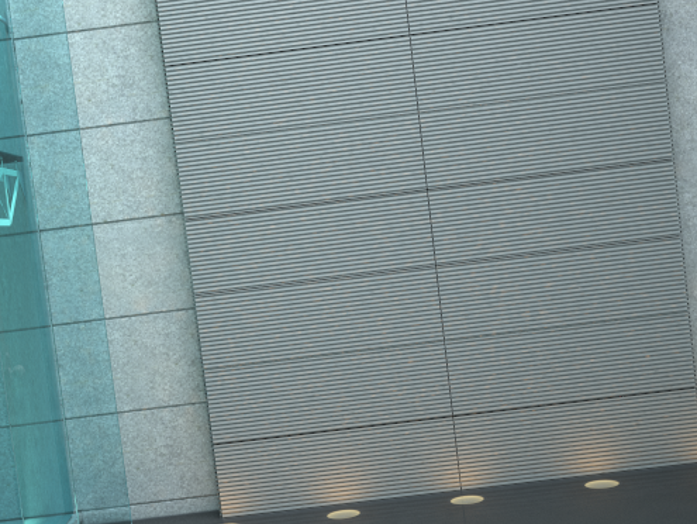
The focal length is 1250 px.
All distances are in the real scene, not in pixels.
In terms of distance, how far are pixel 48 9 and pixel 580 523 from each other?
2.57m

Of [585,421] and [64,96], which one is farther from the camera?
[585,421]

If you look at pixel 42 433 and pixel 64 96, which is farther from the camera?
pixel 64 96

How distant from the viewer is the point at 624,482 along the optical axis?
16.4ft

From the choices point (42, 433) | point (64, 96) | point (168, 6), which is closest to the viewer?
point (42, 433)

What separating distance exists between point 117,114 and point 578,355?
215 centimetres

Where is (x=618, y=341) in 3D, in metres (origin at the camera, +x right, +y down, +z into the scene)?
(1.10, 0.33, 5.17)

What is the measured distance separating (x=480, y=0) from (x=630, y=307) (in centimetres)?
138

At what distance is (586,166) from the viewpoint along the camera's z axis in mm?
5140

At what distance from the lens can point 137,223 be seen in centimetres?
523

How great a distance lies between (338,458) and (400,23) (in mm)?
1781

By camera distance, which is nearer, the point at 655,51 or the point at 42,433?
the point at 42,433

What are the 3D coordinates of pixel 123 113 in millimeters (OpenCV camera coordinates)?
(-945, -623, 5211)

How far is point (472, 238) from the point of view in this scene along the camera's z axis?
512 cm

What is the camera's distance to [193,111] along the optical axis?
5.04 meters

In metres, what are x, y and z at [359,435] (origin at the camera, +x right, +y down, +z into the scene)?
(0.05, 0.72, 5.12)

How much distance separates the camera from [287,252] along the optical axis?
508 cm

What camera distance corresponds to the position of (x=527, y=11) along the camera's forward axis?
16.8ft

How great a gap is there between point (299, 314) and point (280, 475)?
2.20 ft

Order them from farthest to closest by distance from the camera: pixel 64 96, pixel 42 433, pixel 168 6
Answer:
1. pixel 168 6
2. pixel 64 96
3. pixel 42 433

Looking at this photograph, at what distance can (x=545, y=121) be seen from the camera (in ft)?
16.8

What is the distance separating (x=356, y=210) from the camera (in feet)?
16.7

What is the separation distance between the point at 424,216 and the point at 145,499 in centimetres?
169
